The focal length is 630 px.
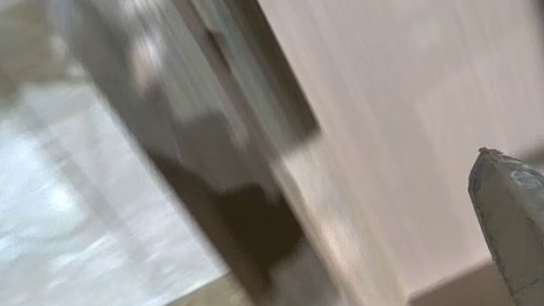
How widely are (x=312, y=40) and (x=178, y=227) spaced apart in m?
0.369

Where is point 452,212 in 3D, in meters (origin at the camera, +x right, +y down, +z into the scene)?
(0.111, 0.038, 0.407)

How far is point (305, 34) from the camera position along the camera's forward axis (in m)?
0.328

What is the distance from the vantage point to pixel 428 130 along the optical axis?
0.372m

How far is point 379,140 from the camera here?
368mm

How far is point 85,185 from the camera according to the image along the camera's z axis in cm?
60.1

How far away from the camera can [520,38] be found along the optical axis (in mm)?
359

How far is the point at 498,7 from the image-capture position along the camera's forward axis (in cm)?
34.8

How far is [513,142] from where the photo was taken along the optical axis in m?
0.389

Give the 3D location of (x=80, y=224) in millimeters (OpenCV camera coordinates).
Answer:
(-196, 72, 618)

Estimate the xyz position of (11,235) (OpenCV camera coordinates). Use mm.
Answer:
(-265, 83, 603)

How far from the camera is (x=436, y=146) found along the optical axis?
14.94 inches

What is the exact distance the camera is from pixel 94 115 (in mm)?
574

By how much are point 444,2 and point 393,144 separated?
81 millimetres
